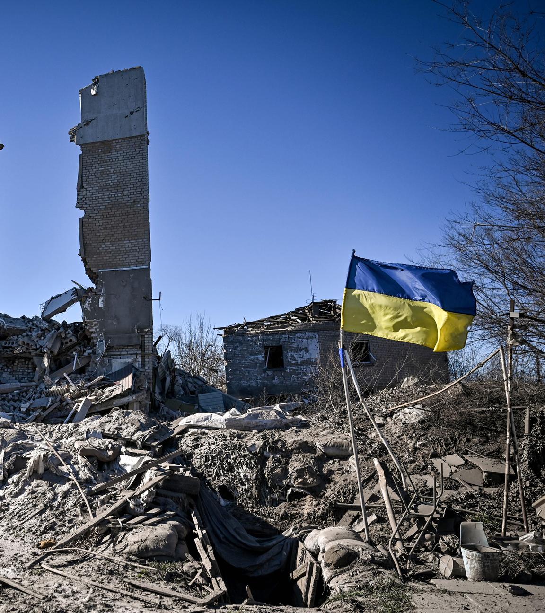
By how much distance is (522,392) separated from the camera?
953 centimetres

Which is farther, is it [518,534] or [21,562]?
[518,534]

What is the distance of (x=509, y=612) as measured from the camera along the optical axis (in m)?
5.10

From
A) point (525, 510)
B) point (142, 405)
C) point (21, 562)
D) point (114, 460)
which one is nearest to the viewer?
point (21, 562)

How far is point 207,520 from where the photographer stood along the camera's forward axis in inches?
303

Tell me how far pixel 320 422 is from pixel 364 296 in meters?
4.67

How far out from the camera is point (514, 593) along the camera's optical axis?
5.63 metres

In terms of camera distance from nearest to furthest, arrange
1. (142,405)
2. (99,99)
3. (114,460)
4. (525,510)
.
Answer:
(525,510) → (114,460) → (142,405) → (99,99)

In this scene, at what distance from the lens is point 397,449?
9.96m

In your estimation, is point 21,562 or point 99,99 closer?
point 21,562

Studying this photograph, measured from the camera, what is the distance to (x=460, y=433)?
978cm

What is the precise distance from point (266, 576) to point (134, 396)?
8131 millimetres

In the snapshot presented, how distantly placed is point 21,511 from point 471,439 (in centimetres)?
795

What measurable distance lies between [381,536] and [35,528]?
5081 millimetres

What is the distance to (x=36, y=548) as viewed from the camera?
6531 mm

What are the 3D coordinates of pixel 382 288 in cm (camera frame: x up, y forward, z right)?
(26, 743, 162)

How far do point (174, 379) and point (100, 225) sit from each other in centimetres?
587

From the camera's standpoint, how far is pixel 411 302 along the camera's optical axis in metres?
7.27

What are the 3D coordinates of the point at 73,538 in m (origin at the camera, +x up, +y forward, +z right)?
(-3.00, 6.50, -2.59)

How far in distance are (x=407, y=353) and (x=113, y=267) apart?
11.5 meters

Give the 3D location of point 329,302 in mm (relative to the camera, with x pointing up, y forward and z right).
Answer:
(165, 20562, 2318)

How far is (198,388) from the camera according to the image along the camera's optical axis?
18703 millimetres
